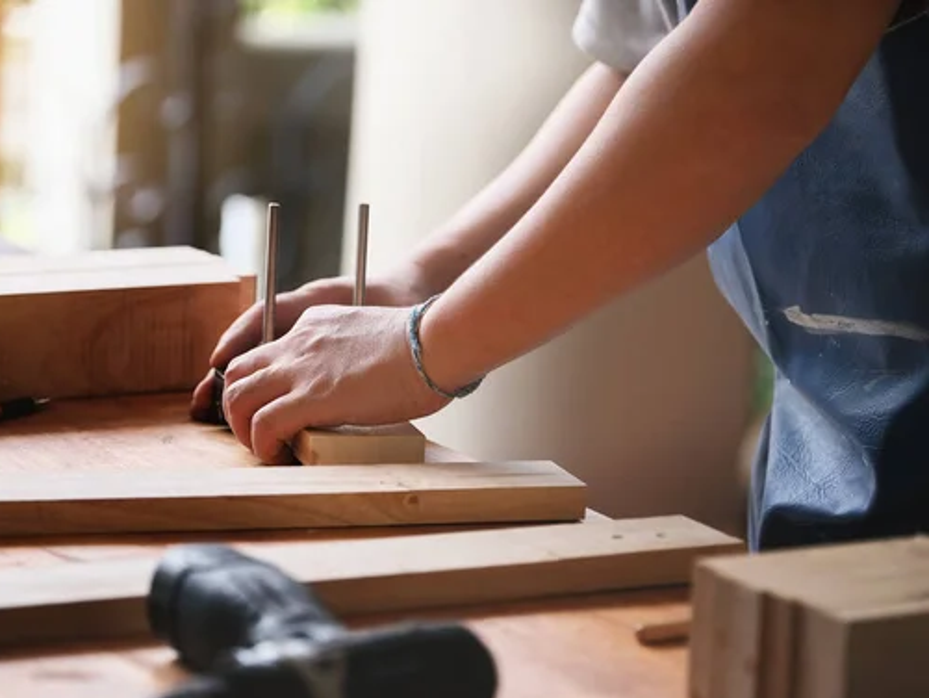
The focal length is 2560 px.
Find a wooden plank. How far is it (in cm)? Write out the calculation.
Position in the image: (360, 444)
Edges: (292, 448), (425, 442)
Size in pixels = sqrt((425 - 292)**2 + (448 - 442)**2) = 133 px
True size ~ 8.8 cm
Distance = focal length * true size / size in pixels = 2560 * 8.8 / 133 = 169.4 cm
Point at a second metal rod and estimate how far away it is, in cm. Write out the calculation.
Position in the image: (271, 275)
Edges: (267, 342), (273, 203)
Size in pixels = sqrt((273 - 267)**2 + (342 - 203)**2) = 139 px
True size ~ 10.0 cm
Distance = focal length * true size / size in pixels = 2560 * 10.0 / 139 = 184.2 cm
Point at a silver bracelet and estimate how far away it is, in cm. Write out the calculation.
Position in the image: (419, 353)
Edges: (412, 309), (455, 398)
Size in pixels = sqrt((455 - 412)**2 + (398 - 309)**2) = 99 px
True size ~ 6.6 cm
Distance = focal length * true size / size in pixels = 2560 * 6.6 / 99 = 170.7 cm
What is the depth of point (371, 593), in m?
1.424
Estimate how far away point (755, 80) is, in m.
1.546
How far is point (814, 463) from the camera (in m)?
1.796
